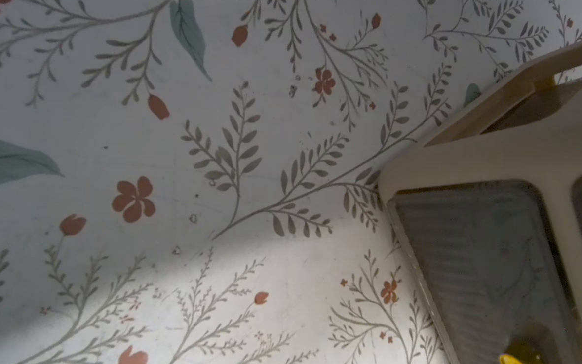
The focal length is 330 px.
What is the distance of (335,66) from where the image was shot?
18.2 centimetres

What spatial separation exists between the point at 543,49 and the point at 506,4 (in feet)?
0.170

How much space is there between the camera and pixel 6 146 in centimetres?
10.9

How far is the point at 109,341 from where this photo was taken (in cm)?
11.8

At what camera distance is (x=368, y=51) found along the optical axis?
0.194 metres

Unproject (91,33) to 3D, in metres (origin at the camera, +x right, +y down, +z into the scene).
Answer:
(-0.076, -0.052, 0.126)

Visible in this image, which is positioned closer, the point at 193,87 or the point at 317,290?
the point at 193,87

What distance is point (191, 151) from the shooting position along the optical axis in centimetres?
14.1

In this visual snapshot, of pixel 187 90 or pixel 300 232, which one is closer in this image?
pixel 187 90

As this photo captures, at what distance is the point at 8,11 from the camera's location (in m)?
0.114

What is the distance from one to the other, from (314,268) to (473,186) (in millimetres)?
77

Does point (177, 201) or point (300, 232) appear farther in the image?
point (300, 232)

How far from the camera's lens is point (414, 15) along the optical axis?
0.214 m

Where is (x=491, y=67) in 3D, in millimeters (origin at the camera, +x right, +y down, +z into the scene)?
(137, -72, 248)

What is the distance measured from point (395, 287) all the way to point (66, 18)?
0.195 m

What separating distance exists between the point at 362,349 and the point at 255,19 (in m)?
0.166

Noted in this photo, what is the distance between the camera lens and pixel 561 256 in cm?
11.8

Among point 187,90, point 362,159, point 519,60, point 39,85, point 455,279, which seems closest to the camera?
point 39,85

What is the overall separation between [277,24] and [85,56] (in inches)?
3.41

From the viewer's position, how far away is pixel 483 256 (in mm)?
144

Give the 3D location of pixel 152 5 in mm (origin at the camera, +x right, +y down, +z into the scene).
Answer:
(-57, -67, 138)

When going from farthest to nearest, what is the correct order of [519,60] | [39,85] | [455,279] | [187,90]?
[519,60], [455,279], [187,90], [39,85]

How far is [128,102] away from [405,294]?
0.172 meters
